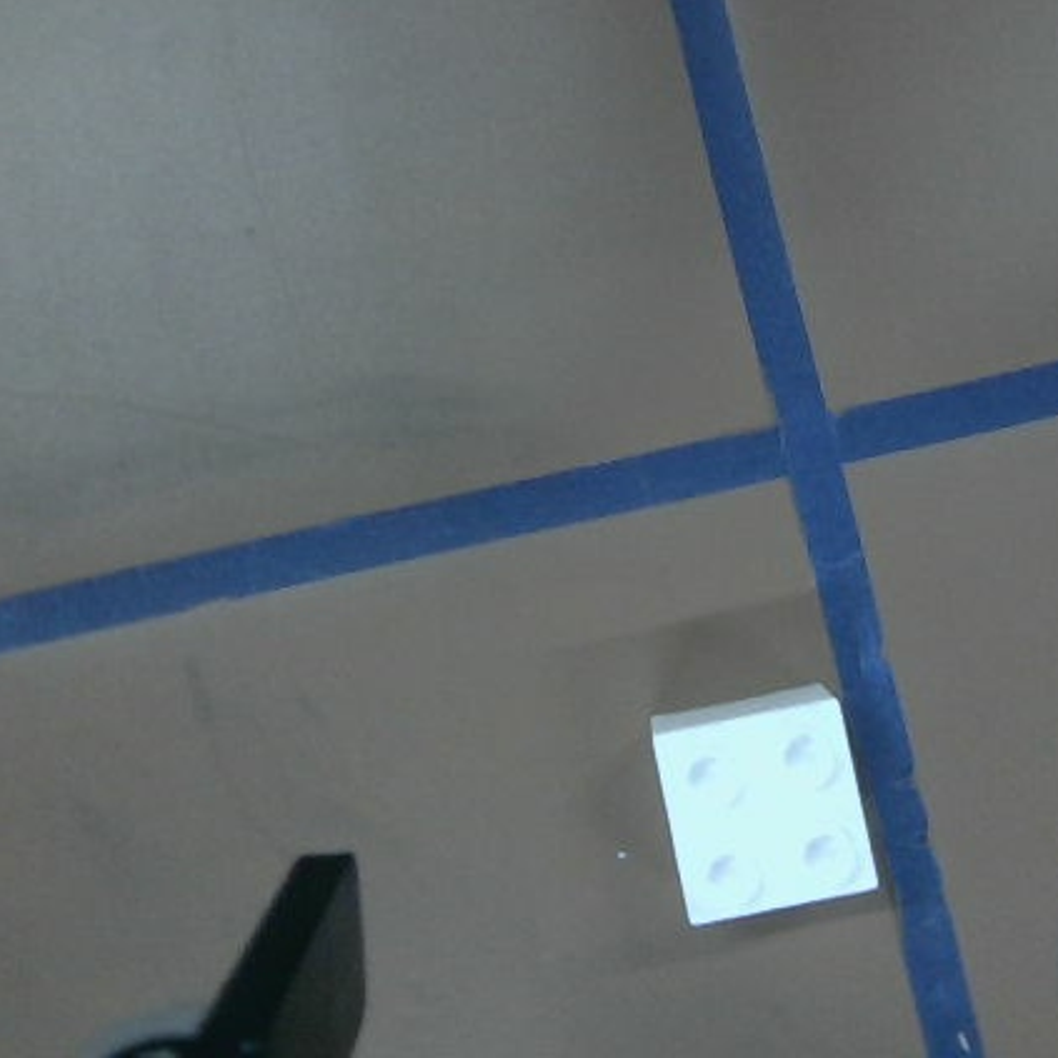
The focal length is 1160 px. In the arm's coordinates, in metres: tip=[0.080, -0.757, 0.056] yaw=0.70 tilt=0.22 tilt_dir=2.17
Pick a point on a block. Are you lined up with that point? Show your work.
Block: pixel (756, 771)
Where the gripper would land: (688, 824)
Offset right in the picture ~ 0.011 m
Offset up in the picture ~ 0.008 m
Picture right, in the arm's axes = (cos(yaw), sin(yaw)) = (cos(0.70), sin(0.70)) = (0.765, 0.644)
Picture up, in the arm's axes = (-sin(yaw), cos(yaw)) = (-0.644, 0.765)
Move = offset right * picture right + offset up * picture up = 0.011 * (0.765, 0.644) + 0.008 * (-0.644, 0.765) = (0.003, 0.013) m
Goal = tip + move = (0.080, -0.757) + (0.003, 0.013) = (0.083, -0.744) m
Length of the move = sqrt(0.003**2 + 0.013**2) = 0.013 m
Lined up (within 0.02 m)? 0.013 < 0.02, so yes
